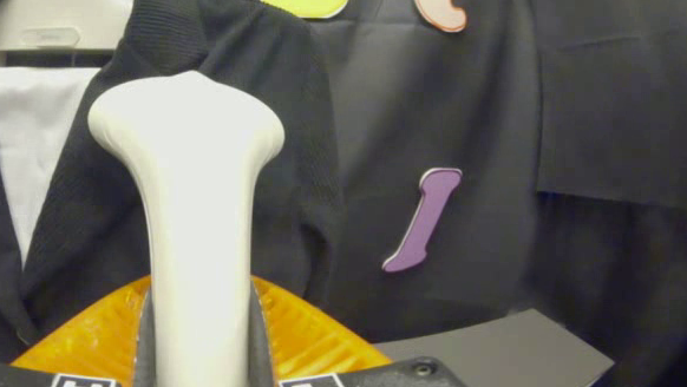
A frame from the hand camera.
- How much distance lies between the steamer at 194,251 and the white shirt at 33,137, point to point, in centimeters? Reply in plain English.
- The straight-line distance between the steamer at 194,251 and the white shirt at 33,137 is 17.1 centimeters.
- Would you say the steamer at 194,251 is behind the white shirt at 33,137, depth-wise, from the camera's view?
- no
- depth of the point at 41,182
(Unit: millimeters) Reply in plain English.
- The camera is separated from the point at 41,182 by 186 millimeters.
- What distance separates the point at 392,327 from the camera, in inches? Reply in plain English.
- Seen from the camera, the point at 392,327 lies at a depth of 38.2 inches.
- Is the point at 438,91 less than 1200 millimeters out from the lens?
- yes
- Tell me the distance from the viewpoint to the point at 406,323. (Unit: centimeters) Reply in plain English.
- The z-distance from the camera to the point at 406,323 is 98.8 centimeters.
